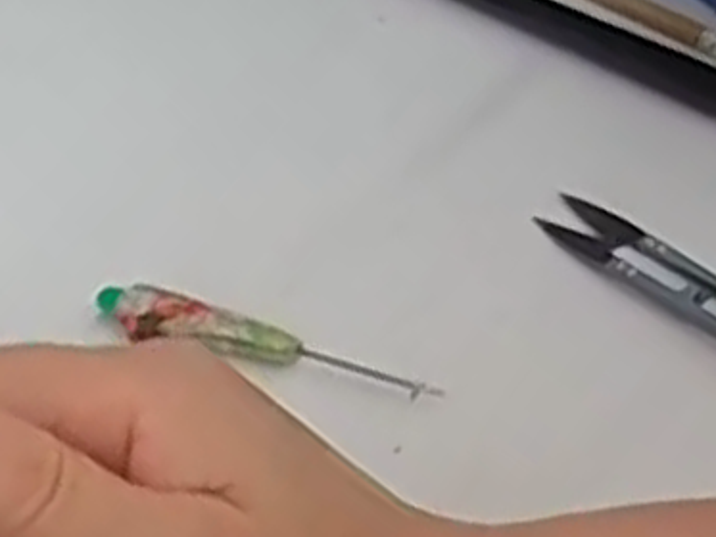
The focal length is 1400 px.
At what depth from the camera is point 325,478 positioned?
10.45 inches

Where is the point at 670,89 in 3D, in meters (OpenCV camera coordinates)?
(0.114, -0.065, 0.500)

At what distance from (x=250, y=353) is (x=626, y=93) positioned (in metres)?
0.175

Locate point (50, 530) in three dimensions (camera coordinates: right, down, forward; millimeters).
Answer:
(-51, 43, 243)

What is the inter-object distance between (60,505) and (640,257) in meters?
0.253

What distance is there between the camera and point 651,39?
531 millimetres

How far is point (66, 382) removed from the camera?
0.266 m

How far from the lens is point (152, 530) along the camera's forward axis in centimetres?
24.6

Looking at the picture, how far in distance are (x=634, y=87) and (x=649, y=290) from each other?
103 millimetres

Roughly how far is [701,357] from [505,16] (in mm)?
177

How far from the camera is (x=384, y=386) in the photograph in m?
0.429

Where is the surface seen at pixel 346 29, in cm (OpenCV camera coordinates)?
(-0.4, -9.5, 55.5)

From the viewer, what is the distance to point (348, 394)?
432mm

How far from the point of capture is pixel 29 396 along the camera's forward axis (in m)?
0.265

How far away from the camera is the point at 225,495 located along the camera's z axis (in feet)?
0.830

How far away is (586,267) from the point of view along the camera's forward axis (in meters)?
0.453
